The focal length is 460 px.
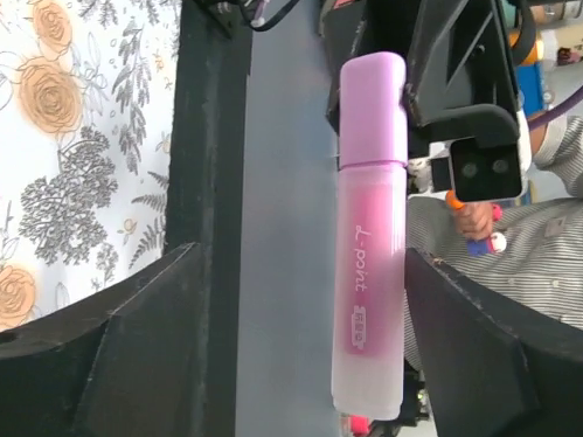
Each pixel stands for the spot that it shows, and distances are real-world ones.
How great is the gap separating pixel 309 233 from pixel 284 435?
0.853 ft

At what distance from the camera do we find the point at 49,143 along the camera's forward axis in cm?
24.7

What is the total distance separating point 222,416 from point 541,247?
0.912 m

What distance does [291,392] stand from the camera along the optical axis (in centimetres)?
55.9

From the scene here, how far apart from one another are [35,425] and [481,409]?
0.075 meters

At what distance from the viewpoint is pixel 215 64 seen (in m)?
0.424

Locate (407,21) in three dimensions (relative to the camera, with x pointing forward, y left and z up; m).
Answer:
(0.204, -0.053, 0.090)

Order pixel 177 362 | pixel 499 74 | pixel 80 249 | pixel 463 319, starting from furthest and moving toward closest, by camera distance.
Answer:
1. pixel 80 249
2. pixel 499 74
3. pixel 177 362
4. pixel 463 319

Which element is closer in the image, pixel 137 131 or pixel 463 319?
pixel 463 319

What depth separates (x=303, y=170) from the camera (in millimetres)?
646

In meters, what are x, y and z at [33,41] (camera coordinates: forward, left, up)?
(0.239, 0.135, 0.093)

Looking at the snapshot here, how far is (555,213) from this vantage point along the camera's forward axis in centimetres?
108.1

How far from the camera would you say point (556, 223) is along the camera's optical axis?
105.5cm

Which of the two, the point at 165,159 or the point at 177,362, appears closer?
the point at 177,362

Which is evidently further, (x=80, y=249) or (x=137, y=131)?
(x=137, y=131)

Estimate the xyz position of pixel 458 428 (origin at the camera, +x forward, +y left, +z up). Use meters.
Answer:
(0.100, -0.037, -0.046)

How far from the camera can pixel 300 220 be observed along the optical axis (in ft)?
2.060

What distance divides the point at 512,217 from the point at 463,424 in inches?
44.95

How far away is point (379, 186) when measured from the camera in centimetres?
14.6

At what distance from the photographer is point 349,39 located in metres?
0.187

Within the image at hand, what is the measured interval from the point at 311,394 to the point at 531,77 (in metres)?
2.226

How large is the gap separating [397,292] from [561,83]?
2830 millimetres

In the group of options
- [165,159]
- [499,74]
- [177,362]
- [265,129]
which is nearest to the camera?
[177,362]
